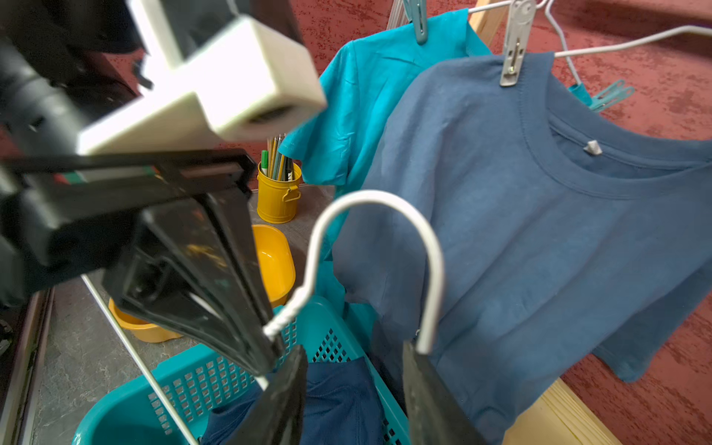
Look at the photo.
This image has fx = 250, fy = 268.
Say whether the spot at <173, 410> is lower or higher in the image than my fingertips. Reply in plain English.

In the image, the spot at <173, 410> appears lower than the fingertips.

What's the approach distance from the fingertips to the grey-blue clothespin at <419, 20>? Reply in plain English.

It's 10.3 inches.

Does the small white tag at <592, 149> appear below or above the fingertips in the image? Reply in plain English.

In the image, the small white tag at <592, 149> is above the fingertips.

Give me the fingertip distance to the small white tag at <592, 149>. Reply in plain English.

roughly 11.2 inches

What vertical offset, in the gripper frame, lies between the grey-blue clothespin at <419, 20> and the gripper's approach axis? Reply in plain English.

5.7 inches up in the tool frame.

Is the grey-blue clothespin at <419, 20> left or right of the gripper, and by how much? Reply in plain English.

Looks like 2.7 inches to the right.

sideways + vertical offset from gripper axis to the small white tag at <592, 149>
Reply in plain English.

It's 8.7 inches to the right and 1.5 inches up.

